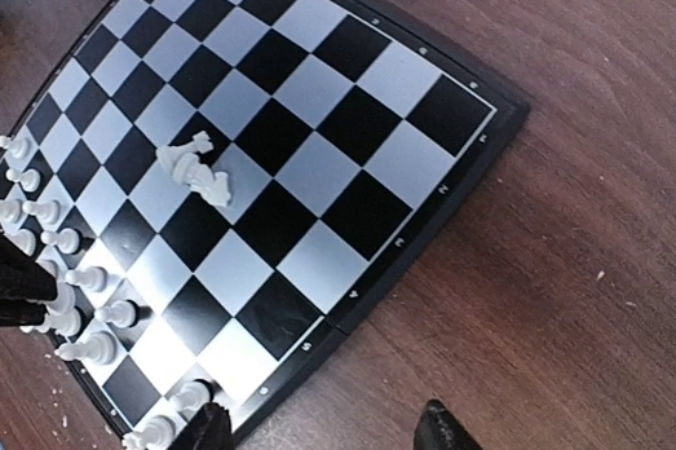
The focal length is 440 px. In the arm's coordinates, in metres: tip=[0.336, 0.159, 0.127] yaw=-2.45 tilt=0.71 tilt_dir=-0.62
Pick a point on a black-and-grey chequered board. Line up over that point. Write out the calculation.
Black-and-grey chequered board: at (352, 132)
Where the gripper would land: (375, 361)
Offset right in the image ≈ -0.004 m
Offset up in the image ≈ 0.111 m
Image right, in the arm's axes = (cos(yaw), sin(yaw)) = (cos(-2.45), sin(-2.45)) = (-0.770, -0.638)
Image up, in the arm's axes = (-sin(yaw), cos(yaw)) = (0.638, -0.770)
Move = offset right · image right + offset up · image up = -0.004 · (-0.770, -0.638) + 0.111 · (0.638, -0.770) = (0.074, -0.083) m
New position = tip + move = (0.336, 0.159) + (0.074, -0.083) = (0.410, 0.076) m
Length of the move = √(0.074² + (-0.083)²) = 0.111 m
Lined up already (within 0.02 m)? 0.111 ≥ 0.02, so no
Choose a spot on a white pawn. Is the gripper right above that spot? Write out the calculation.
White pawn: at (30, 179)
Where the gripper would land: (375, 361)
Offset right in the image ≈ -0.222 m
Offset up in the image ≈ 0.106 m
Image right, in the arm's axes = (cos(yaw), sin(yaw)) = (cos(-2.45), sin(-2.45)) = (-0.770, -0.638)
Image up, in the arm's axes = (-sin(yaw), cos(yaw)) = (0.638, -0.770)
Move = offset right · image right + offset up · image up = -0.222 · (-0.770, -0.638) + 0.106 · (0.638, -0.770) = (0.239, 0.060) m
New position = tip + move = (0.336, 0.159) + (0.239, 0.060) = (0.575, 0.219) m
Length of the move = √(0.239² + 0.060²) = 0.246 m
Lined up (within 0.02 m)? 0.246 ≥ 0.02, so no
